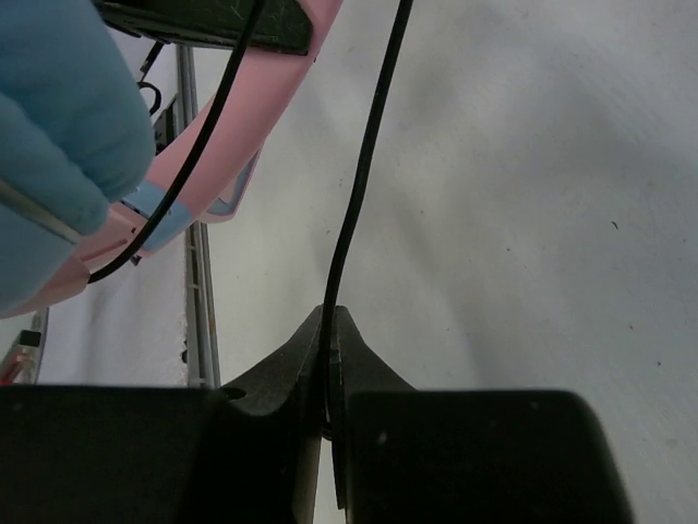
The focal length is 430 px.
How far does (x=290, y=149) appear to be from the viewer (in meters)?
0.336

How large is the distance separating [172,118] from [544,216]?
1.773 ft

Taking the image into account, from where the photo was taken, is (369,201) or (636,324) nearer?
(636,324)

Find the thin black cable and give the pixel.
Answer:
[365,165]

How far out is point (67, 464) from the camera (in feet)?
0.101

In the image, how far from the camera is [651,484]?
0.131 metres

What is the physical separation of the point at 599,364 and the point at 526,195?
2.99 inches

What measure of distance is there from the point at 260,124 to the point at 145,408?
16.5cm

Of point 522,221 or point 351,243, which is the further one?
point 351,243

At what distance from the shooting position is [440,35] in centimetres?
25.2

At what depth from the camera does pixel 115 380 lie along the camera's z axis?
0.465 meters

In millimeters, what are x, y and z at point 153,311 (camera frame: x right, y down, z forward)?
(-203, 45, 439)

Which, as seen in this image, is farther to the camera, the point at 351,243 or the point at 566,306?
the point at 351,243

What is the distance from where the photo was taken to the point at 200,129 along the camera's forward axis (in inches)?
6.43

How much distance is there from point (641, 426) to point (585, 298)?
0.046 metres

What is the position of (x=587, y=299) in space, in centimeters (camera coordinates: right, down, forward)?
(8.8, 1.2, 15.8)

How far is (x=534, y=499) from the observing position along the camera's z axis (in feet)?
0.098

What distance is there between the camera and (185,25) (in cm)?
17.1
